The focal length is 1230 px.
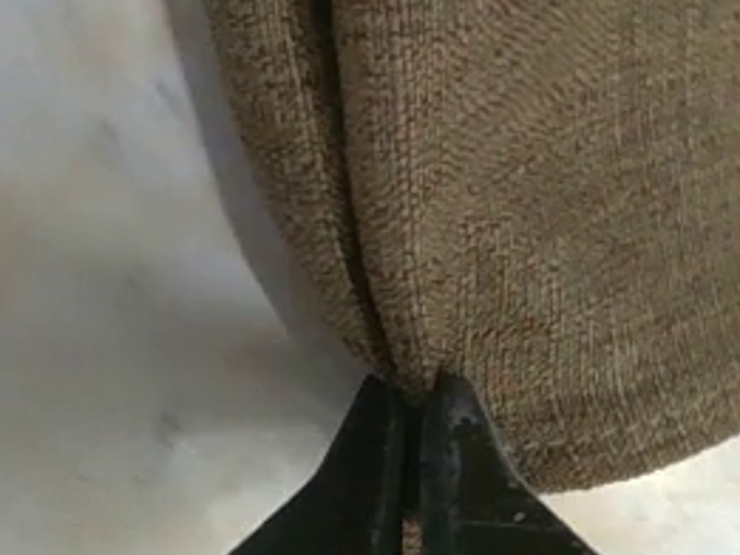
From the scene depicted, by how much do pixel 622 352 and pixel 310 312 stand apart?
0.047m

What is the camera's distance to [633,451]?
0.566 feet

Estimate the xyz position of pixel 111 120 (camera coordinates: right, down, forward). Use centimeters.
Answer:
(-2.5, -1.6, 12.2)

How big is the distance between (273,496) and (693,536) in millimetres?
81

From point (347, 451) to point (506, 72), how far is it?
0.150 ft

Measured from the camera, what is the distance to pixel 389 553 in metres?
0.097

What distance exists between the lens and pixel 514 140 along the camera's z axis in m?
0.140

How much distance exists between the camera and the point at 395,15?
0.121 meters

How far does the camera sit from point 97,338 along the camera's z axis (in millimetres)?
132

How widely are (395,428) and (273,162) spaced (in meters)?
0.030

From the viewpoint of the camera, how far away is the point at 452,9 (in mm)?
125

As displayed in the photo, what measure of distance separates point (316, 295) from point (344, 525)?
4.7 cm

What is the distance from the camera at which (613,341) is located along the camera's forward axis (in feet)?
0.536

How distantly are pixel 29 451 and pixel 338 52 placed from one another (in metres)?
0.055

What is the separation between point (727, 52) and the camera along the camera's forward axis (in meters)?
0.153

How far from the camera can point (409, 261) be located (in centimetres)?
13.5

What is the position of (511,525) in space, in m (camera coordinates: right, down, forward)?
(0.011, 0.020, 0.098)

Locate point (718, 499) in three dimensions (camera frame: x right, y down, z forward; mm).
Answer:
(57, 36, 197)
